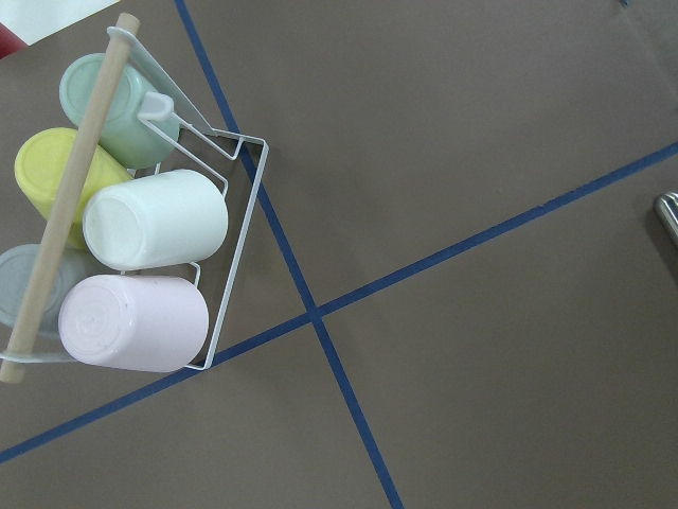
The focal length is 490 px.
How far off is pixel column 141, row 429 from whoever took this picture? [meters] 0.461 m.
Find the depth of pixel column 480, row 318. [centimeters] Depth: 44.7 cm.
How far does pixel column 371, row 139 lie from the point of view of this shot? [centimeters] Somewhere near 48.4 cm.
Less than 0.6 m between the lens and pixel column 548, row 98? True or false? true
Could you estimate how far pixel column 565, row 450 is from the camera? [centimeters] About 42.2 cm from the camera.
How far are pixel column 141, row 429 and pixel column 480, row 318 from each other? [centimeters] Around 33.1 cm, point to point.
